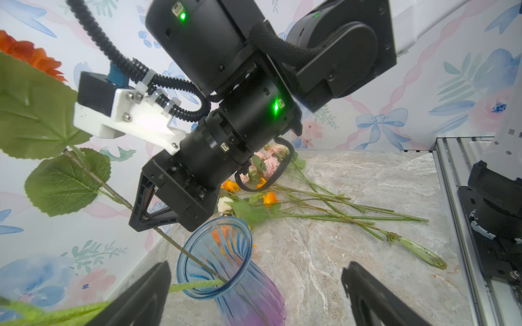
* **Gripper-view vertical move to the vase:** Down.
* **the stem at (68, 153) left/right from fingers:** Left: 18 centimetres.
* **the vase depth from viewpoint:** 25 centimetres.
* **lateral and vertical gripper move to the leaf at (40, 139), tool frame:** Left: 19 centimetres, up: 4 centimetres.
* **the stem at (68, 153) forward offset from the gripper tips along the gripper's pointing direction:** 11 centimetres.
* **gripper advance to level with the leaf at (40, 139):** 9 centimetres.
